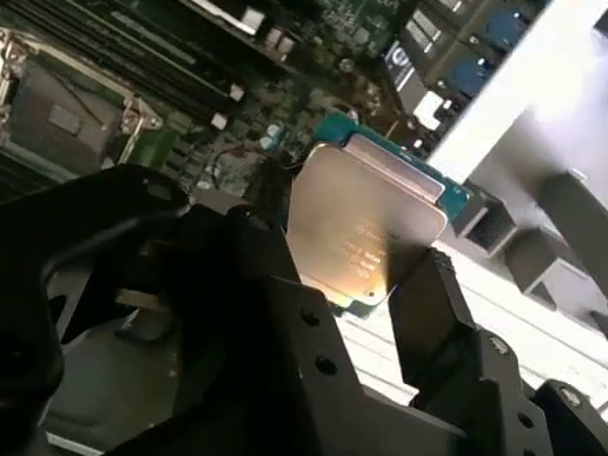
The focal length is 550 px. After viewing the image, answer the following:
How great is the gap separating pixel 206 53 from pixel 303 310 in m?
0.270

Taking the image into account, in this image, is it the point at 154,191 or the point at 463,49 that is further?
the point at 463,49

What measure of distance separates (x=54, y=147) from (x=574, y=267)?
1.165ft

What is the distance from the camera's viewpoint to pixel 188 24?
31.9 centimetres

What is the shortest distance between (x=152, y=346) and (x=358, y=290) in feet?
0.830

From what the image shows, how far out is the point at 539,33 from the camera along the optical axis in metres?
0.171

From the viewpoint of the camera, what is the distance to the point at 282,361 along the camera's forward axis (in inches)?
2.99

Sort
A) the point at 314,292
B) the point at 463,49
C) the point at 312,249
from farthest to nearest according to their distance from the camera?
the point at 463,49, the point at 312,249, the point at 314,292

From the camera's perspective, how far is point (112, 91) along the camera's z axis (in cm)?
33.9

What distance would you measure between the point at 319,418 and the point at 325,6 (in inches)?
11.20

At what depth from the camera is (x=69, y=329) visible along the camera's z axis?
0.309ft

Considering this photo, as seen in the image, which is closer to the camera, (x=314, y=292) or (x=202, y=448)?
(x=202, y=448)

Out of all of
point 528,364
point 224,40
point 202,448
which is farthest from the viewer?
point 528,364

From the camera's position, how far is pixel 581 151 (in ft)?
1.194

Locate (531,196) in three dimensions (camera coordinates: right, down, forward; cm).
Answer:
(16.2, -2.2, 38.2)

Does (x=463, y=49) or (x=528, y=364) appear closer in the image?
(x=463, y=49)

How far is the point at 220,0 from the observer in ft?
0.809

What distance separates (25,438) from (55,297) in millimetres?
25

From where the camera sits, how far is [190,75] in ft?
1.073

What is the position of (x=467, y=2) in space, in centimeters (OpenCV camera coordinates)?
(6.7, -9.2, 22.2)

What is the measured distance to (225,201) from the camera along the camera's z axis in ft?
0.410

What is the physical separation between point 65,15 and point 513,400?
318mm

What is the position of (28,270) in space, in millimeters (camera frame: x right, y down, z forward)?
(-37, 6, 76)
